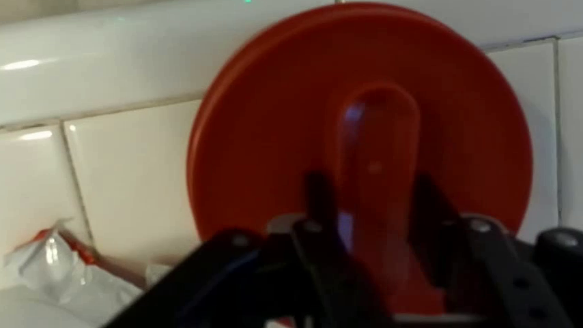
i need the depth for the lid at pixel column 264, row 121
About 6.3 in
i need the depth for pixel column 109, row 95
About 8.4 in
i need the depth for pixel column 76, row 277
About 8.9 in
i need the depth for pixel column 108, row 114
About 8.5 in
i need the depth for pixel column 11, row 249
About 9.0 in
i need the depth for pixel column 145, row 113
About 8.6 in
